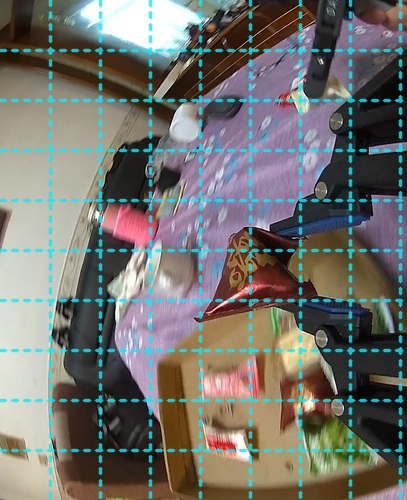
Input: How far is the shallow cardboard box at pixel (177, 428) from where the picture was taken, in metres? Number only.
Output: 0.25
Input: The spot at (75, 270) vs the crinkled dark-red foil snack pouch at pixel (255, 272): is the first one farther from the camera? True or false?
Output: True
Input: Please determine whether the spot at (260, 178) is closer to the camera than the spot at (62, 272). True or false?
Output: True
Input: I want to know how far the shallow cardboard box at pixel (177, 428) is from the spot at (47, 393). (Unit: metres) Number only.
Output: 1.84
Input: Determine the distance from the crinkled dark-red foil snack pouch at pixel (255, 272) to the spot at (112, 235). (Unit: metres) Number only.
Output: 1.51
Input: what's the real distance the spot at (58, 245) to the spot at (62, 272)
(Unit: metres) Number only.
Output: 0.20
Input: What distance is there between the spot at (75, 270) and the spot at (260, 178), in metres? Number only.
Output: 1.61
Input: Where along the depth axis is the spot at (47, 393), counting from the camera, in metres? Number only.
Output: 1.28
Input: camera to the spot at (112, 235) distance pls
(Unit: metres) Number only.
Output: 1.46
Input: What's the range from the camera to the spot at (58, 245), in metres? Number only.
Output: 1.47
